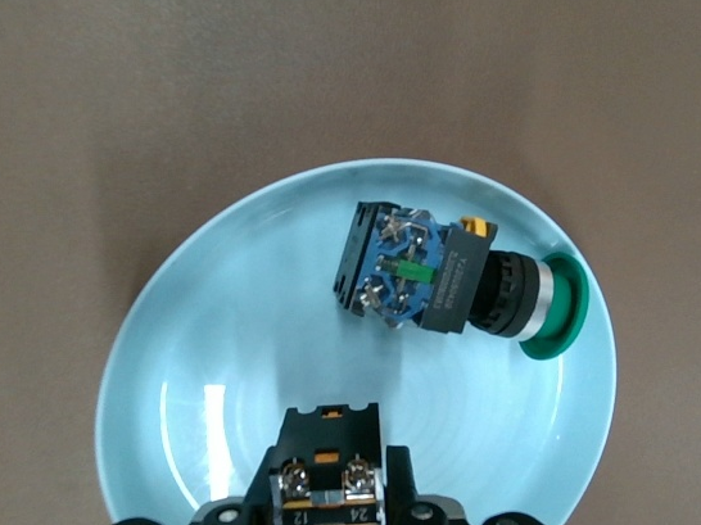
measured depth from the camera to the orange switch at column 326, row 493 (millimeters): 121
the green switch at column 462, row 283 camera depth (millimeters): 150
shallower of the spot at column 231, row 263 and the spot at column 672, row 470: spot at column 231, row 263
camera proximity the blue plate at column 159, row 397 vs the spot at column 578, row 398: blue plate at column 159, row 397
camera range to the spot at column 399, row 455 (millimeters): 150
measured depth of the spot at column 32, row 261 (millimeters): 158
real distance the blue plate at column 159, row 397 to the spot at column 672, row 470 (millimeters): 234
